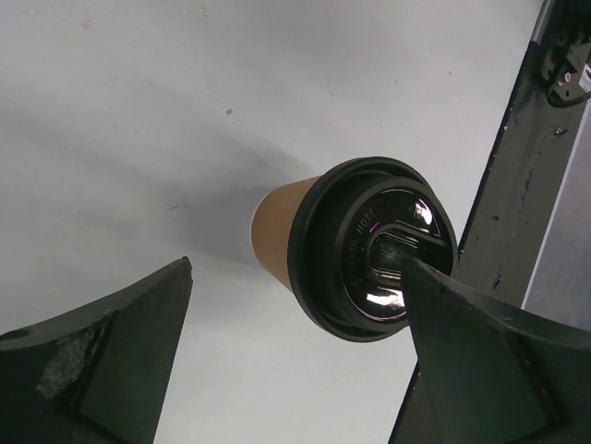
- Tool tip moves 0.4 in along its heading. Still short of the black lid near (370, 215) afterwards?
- Yes
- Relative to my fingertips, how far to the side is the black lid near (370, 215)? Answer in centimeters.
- 3.3 cm to the right
